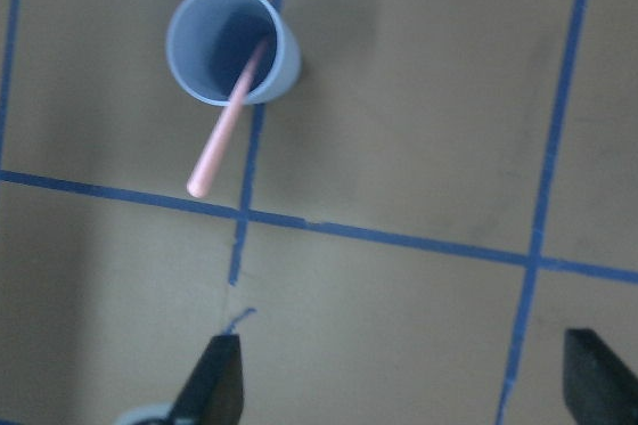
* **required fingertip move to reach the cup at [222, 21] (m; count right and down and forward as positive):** -0.11, -0.13, +0.25
